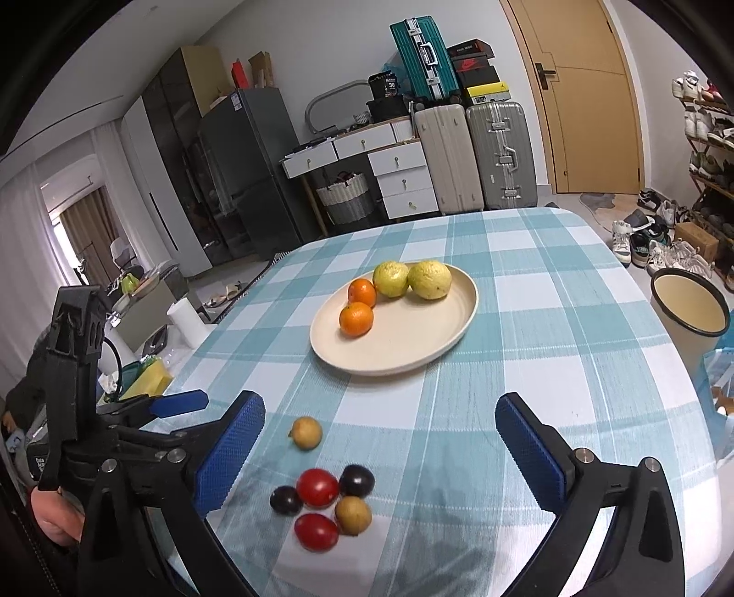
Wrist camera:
### The spot at pixel x=186, y=239 — depth (centimeters)?
282.6 cm

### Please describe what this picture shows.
The picture shows a table with a checked cloth, a plate of fruit and several small round items between black grippers with blue pads, in a room with suitcases, drawers, a door and shoes in the background.

### Compare the lone small brown fruit located at x=306, y=432 with the cream plate located at x=413, y=340: which one is closer to the camera?
The lone small brown fruit

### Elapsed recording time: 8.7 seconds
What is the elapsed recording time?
The elapsed recording time is 8.7 seconds.

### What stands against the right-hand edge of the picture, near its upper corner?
It is a rack holding several pairs of shoes.

### What's the spatial distance between the cream plate located at x=413, y=340 and the spot at pixel x=217, y=464 (centimeters)?
25.8 cm

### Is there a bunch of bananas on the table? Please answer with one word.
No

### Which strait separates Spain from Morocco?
The Strait of Gibraltar

